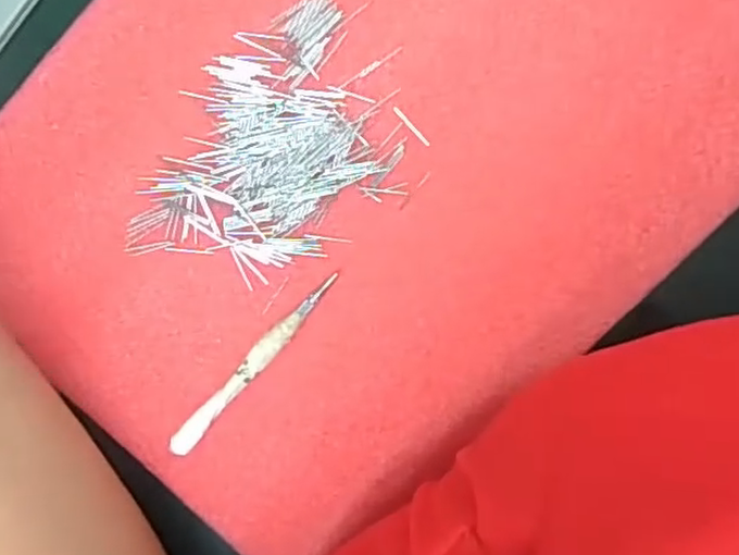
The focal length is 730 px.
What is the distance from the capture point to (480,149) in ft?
1.058

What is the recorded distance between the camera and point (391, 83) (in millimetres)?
319

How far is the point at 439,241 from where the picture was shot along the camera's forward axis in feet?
1.070

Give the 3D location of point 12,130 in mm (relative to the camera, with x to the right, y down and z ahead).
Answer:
(-157, -64, 317)

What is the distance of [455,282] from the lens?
0.328 metres

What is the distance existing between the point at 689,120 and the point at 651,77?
0.025 metres

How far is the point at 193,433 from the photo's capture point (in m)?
0.328

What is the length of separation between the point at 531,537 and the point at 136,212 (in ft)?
0.708

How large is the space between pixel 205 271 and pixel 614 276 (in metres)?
0.185

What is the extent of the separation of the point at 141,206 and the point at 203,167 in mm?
33

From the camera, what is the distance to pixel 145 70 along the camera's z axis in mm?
318

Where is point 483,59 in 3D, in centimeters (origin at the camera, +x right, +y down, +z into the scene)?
(4.9, -9.4, 31.8)

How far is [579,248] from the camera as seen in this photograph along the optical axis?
12.94 inches

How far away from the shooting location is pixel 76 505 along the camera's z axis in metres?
0.293

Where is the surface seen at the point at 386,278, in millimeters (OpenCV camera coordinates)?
(7, 0, 327)

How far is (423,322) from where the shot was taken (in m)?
0.329

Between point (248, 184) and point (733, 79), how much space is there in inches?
8.50

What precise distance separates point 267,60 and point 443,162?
0.088 metres
